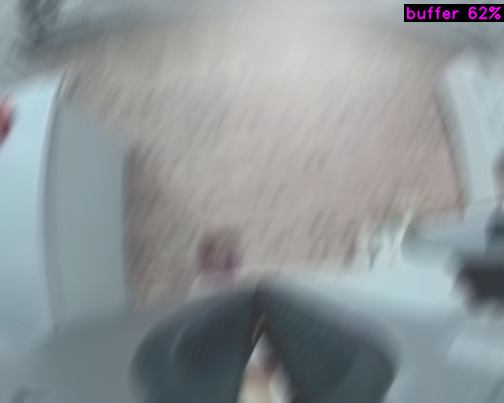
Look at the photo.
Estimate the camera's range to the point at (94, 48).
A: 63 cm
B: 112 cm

B

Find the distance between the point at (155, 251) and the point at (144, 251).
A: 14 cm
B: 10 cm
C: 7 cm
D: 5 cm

C

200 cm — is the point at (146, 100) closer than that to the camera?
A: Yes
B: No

A

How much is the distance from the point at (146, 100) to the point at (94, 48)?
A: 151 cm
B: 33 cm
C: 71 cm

C

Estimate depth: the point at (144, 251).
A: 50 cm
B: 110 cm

B

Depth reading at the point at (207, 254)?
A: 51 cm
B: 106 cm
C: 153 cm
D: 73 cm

B

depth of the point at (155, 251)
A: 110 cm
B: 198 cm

A

